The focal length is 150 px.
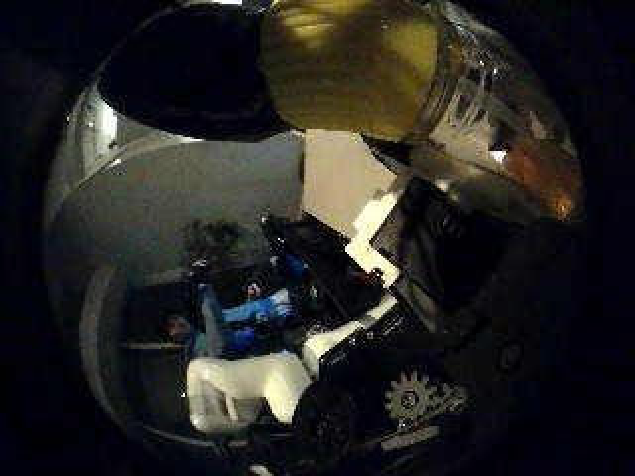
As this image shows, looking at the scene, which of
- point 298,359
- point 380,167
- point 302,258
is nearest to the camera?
point 298,359

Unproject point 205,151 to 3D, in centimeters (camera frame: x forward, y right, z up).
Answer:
(121.9, -114.4, 87.0)

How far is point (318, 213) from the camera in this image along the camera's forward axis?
0.716 meters

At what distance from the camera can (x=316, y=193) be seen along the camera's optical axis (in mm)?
703

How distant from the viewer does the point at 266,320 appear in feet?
2.270

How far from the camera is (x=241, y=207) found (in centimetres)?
176.9

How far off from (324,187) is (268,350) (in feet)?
3.070

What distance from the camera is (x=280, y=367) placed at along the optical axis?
21.7 centimetres

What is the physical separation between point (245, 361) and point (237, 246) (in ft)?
6.726

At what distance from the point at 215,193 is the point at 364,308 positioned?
1.838m

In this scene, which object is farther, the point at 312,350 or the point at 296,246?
the point at 296,246

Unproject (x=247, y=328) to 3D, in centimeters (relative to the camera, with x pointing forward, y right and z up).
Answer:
(67.2, -35.8, -49.2)

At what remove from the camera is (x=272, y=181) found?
5.878 feet

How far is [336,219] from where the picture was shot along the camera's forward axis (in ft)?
1.956

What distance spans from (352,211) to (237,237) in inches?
73.98

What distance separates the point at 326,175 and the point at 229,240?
182.1 cm

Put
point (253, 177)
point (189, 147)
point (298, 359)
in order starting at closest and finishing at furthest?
point (298, 359) < point (189, 147) < point (253, 177)

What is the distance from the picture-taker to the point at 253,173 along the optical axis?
1.616 metres

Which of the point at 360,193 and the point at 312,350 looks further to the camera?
the point at 360,193

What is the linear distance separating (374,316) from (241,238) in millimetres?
2025

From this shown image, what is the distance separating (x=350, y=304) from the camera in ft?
1.542

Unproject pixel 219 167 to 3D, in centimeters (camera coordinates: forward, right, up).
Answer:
(138.8, -104.5, 73.6)

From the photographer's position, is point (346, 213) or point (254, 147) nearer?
point (346, 213)
